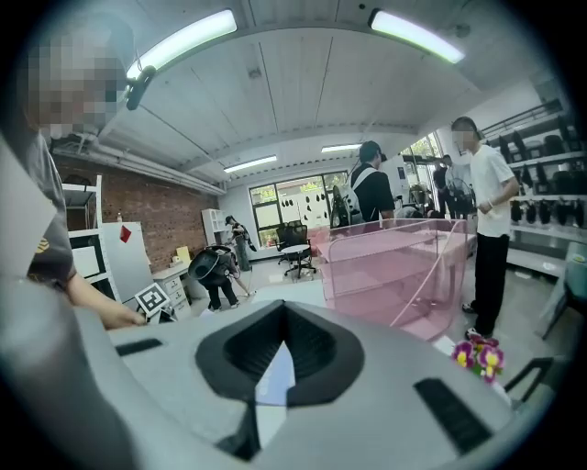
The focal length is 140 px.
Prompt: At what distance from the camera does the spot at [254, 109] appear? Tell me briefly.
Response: The spot at [254, 109] sits 162.6 centimeters from the camera.

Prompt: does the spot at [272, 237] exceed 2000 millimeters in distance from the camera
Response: Yep

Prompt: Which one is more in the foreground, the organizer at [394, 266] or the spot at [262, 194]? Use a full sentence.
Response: Comparing the organizer at [394, 266] with the spot at [262, 194], the nearer to the camera is the organizer at [394, 266].

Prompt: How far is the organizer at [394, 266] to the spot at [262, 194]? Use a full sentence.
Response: The actual distance between the organizer at [394, 266] and the spot at [262, 194] is close to 443.9 centimeters.

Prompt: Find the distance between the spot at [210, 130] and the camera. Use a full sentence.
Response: The estimated depth of the spot at [210, 130] from the camera is 181.3 centimeters.

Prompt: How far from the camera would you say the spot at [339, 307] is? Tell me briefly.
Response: The spot at [339, 307] sits 29.5 centimeters from the camera.

